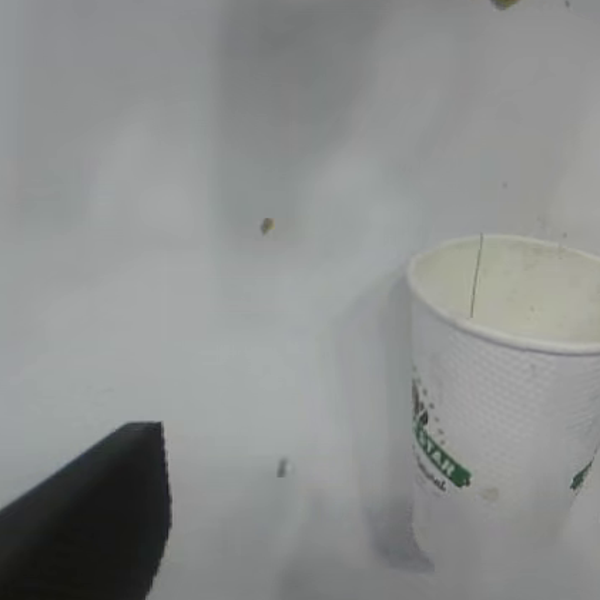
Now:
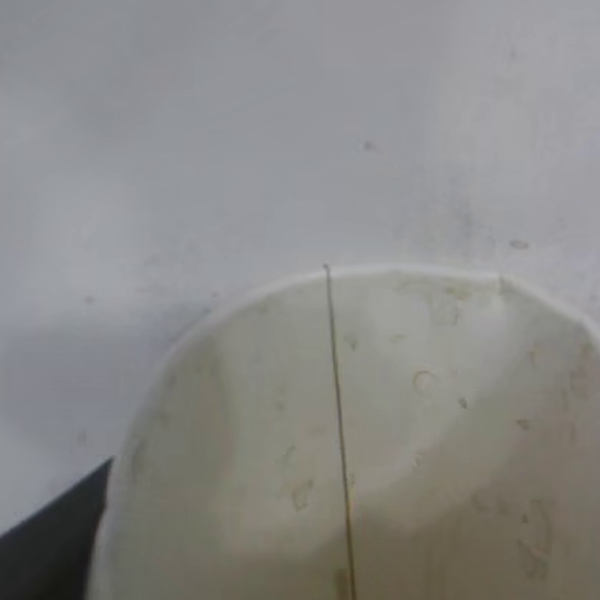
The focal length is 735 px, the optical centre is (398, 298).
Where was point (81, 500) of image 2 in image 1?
on the gripper
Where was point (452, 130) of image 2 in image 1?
[527, 183]
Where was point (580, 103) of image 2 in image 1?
[592, 174]
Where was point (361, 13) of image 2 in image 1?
[486, 124]
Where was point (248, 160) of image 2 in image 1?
[421, 191]
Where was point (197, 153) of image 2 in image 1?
[396, 186]
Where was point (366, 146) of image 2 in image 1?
[482, 188]
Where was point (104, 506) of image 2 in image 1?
on the gripper
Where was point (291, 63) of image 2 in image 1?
[449, 145]
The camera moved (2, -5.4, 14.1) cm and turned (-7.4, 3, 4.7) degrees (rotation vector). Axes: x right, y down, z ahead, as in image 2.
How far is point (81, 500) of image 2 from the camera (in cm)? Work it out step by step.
In image 1: it moves with the camera, so can't triangulate
Depth ≈ 9.2 cm
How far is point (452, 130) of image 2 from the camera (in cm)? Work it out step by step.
In image 1: (527, 183)
Lens distortion: small
Without the rotation = (527, 183) rotated by (7.4, -3, -4.7) degrees = (477, 76)
Parallax in y = 76 − 130 = -54 px
Pixels from centre = 76 − 298 = -222 px
Depth = (focal length × move down − pixels from centre × move ahead) / parallax = (735 × (-5.4) − (-222) × 14.1) / (-54) = (-3969 − (-3130.2)) / (-54) = -838.8 / (-54) = 15.5 cm
